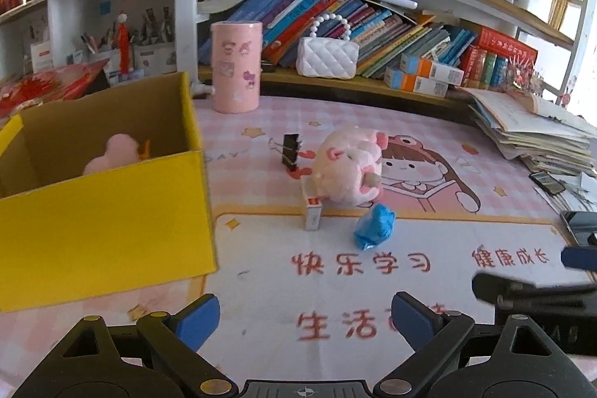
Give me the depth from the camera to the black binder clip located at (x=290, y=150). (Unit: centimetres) From the viewpoint of this photo, the black binder clip located at (x=290, y=150) is 37.4 centimetres away.
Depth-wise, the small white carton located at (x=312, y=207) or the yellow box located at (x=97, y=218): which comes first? Out of the small white carton located at (x=312, y=207) and the yellow box located at (x=97, y=218), closest to the camera is the yellow box.
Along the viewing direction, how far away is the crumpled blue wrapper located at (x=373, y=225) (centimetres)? From the lens, the crumpled blue wrapper located at (x=373, y=225) is about 27.8 centimetres away.
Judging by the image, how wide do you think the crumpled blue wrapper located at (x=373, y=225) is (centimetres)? The width across the crumpled blue wrapper located at (x=373, y=225) works out to 3.1 centimetres.
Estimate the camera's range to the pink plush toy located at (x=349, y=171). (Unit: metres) The pink plush toy located at (x=349, y=171) appears at a camera distance of 0.272 metres.
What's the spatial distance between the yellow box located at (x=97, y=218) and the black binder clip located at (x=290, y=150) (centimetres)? The distance separating the yellow box located at (x=97, y=218) and the black binder clip located at (x=290, y=150) is roughly 25.2 centimetres.
